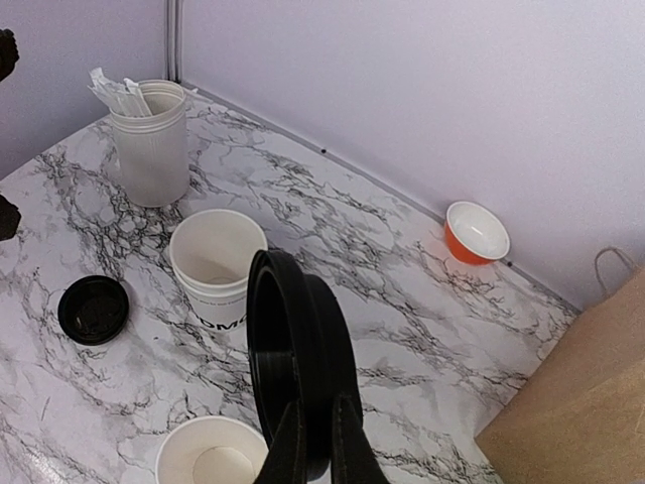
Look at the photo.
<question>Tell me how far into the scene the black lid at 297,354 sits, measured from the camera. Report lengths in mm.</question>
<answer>Roughly 90 millimetres.</answer>
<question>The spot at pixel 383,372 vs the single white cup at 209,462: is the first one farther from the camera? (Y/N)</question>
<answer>Y.</answer>
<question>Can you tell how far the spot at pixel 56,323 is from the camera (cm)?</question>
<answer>Roughly 33 centimetres.</answer>
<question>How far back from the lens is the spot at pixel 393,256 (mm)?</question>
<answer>Roughly 504 millimetres.</answer>
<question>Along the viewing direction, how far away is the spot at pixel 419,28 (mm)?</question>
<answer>Roughly 434 millimetres.</answer>
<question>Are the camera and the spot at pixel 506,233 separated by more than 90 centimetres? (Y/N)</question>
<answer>N.</answer>
